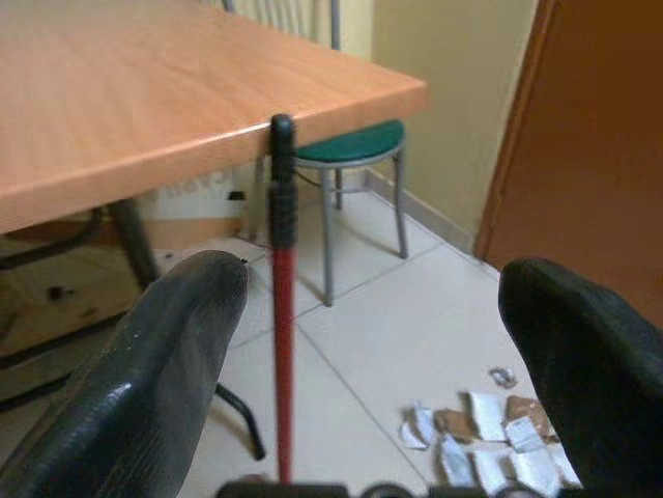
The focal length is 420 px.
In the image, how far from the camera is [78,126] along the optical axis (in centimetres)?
28.8

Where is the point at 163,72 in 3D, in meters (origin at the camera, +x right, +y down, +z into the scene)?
(-0.158, -0.165, 0.384)

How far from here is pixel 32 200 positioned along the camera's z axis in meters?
0.23

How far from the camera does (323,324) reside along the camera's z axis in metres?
1.07

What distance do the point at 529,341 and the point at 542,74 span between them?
1004mm

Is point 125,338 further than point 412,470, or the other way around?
point 412,470

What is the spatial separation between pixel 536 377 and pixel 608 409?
2.3cm

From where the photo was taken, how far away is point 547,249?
1054mm

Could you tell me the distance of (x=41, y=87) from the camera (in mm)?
350

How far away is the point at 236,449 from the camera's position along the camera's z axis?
830 millimetres

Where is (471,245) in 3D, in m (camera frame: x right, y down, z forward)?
(0.405, -0.017, 1.244)

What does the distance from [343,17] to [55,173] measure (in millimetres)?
1167

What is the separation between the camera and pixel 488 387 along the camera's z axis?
93.1 cm

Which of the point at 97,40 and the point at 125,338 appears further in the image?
the point at 97,40

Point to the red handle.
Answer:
[281, 311]

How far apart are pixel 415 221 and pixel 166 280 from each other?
1359mm

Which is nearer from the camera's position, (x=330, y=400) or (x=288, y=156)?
(x=288, y=156)

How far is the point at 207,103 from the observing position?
1.051 feet
